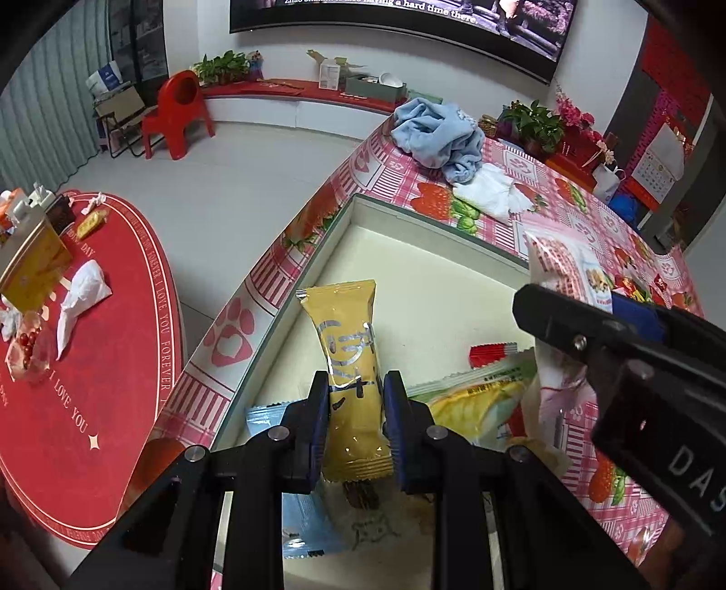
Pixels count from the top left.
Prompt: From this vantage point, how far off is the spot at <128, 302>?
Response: The spot at <128, 302> sits about 31.1 cm away.

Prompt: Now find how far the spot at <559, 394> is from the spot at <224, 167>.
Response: It's about 156.9 cm.

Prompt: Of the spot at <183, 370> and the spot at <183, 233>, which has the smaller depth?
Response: The spot at <183, 370> is the nearer one.

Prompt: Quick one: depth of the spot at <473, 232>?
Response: 27.9 cm from the camera.

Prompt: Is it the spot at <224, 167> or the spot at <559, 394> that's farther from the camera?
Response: It would be the spot at <224, 167>.

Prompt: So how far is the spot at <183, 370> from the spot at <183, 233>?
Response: Best guess: 110.1 cm.

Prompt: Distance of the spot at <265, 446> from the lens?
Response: 7.1 cm.

